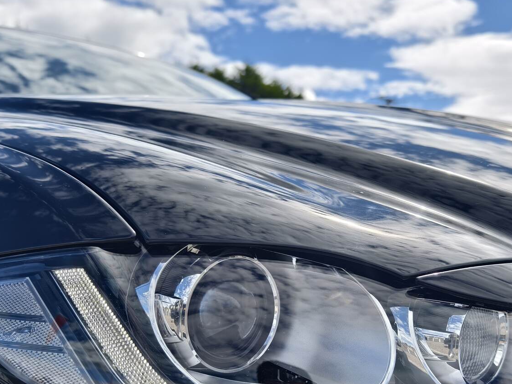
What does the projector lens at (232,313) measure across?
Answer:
approx. 0.075 m
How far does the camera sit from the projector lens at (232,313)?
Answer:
approx. 0.835 m
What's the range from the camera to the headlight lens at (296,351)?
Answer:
approx. 0.835 m
